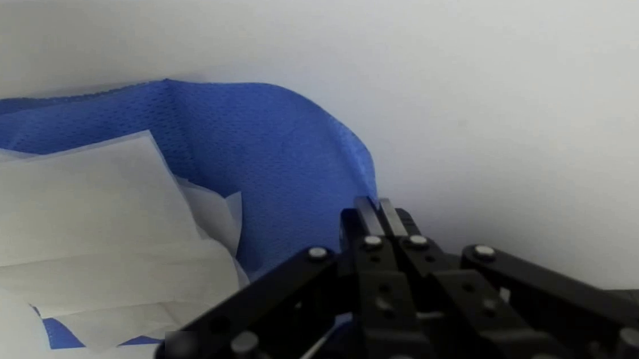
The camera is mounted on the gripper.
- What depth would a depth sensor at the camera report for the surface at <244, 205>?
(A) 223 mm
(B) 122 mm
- A
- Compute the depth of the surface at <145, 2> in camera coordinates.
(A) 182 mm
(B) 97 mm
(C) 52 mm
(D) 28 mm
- A
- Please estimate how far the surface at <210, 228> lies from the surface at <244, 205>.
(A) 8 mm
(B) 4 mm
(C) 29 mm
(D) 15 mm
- C
